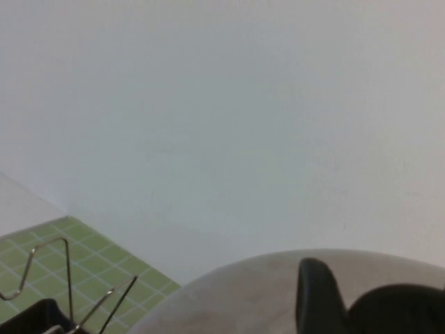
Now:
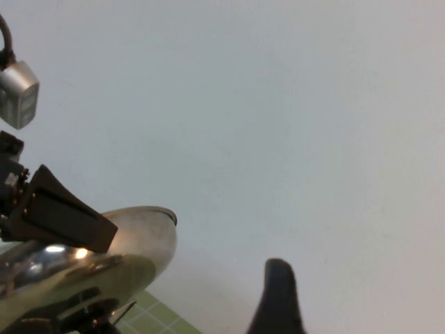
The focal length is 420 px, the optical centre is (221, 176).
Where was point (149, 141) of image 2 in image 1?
[148, 113]
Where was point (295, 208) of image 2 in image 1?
[308, 172]
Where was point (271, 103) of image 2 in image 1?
[275, 57]
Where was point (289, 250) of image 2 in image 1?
[304, 218]
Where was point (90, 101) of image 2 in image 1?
[83, 75]
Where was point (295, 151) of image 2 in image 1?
[304, 109]
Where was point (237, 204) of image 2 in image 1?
[245, 173]
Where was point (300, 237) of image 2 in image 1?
[315, 203]
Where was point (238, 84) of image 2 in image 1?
[238, 39]
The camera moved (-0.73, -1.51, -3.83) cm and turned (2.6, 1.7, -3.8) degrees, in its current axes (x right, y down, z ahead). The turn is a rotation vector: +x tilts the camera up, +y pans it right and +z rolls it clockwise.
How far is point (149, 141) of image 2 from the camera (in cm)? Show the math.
In image 1: (148, 113)
Lens distortion: small
Without the rotation = (148, 113) rotated by (-2.6, -1.7, 3.8) degrees = (139, 127)
Shift in y = 127 - 141 = -14 px
Pixels from centre = 127 - 176 = -49 px
Depth = (focal length * move down - pixels from centre * move ahead) / shift = (420 * (-1.51) - (-49) * (-3.83)) / (-14) = (-634.2 - 187.67) / (-14) = -821.87 / (-14) = 58.7 cm
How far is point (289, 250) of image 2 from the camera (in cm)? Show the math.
In image 1: (304, 218)
Lens distortion: small
Without the rotation = (304, 218) rotated by (-2.6, -1.7, 3.8) degrees = (288, 242)
Shift in y = 242 - 250 = -8 px, too small to triangulate
Depth ≈ 50.1 cm
